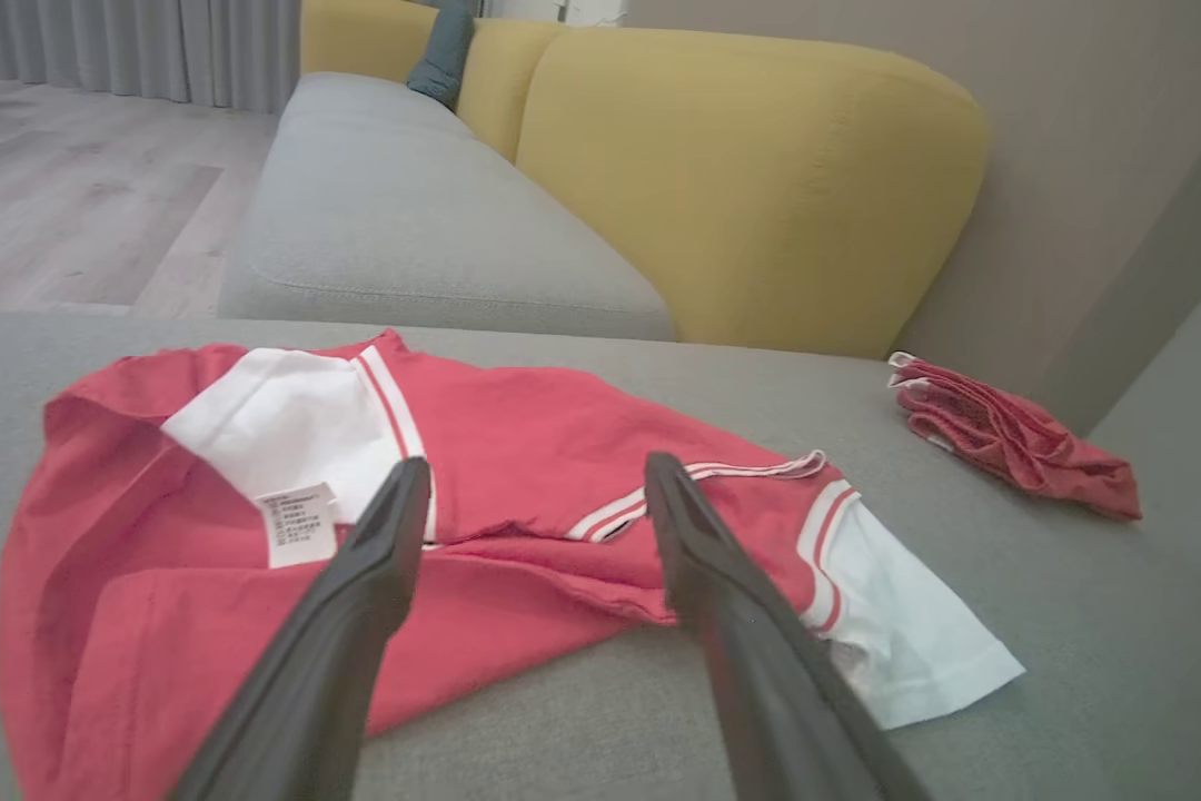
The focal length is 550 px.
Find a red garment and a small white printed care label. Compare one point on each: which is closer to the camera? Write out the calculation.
Red garment: at (985, 424), depth ≈ 41.3 cm
Small white printed care label: at (298, 507), depth ≈ 22.3 cm
Depths: 22.3 < 41.3
Answer: small white printed care label
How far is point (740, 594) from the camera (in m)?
0.07
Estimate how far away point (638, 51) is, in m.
0.97
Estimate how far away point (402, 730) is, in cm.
18.7
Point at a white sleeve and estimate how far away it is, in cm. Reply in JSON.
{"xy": [921, 660], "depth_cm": 25.0}
